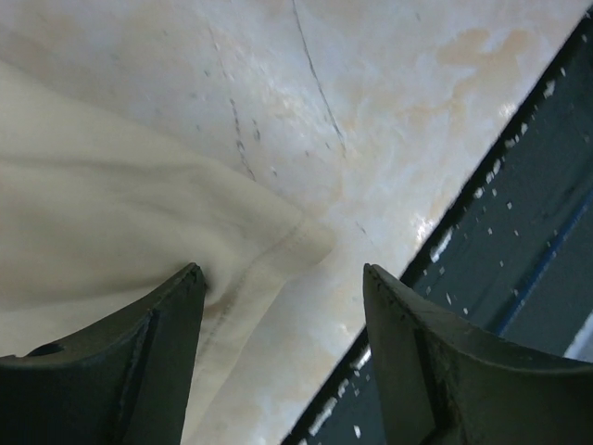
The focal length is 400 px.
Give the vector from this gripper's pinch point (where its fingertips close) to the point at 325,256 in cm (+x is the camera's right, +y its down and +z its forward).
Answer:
(1.7, -0.5, 2.2)

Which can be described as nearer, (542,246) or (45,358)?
(45,358)

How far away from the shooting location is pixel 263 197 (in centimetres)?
15.4

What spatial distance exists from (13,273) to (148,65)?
82 millimetres

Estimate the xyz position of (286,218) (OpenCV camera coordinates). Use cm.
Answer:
(-0.4, -0.2, 15.9)

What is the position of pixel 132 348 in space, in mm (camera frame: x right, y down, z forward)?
(-33, 26, 80)

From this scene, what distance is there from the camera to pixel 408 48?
168mm

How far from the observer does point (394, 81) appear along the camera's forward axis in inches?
6.64

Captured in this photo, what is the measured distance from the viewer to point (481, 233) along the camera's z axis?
199 mm

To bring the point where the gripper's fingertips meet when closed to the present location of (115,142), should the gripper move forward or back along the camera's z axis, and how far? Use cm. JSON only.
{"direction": "back", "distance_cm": 1.9}

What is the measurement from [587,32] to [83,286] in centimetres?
25.7

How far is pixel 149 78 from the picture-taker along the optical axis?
5.26 inches

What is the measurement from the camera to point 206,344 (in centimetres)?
15.6

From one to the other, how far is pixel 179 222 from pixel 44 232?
4.3 cm

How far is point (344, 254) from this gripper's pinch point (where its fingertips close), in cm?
3.6

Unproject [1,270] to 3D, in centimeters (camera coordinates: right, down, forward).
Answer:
(-9.5, 1.5, 12.4)

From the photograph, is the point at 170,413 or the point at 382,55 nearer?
the point at 170,413

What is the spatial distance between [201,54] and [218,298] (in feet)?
0.296

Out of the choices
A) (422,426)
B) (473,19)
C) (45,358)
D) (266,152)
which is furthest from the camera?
(473,19)

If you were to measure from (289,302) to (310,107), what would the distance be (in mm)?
80

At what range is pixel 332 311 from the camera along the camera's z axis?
0.177 metres

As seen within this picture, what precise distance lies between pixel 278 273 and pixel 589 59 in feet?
0.627

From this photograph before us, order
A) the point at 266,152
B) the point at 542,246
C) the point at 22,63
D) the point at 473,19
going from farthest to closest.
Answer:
the point at 542,246
the point at 473,19
the point at 266,152
the point at 22,63

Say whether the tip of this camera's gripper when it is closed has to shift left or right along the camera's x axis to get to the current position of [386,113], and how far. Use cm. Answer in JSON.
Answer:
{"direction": "right", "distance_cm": 4.3}

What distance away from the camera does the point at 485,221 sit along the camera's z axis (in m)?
0.199

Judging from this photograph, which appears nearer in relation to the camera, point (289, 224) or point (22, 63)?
point (22, 63)

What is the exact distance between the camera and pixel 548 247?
0.216 m
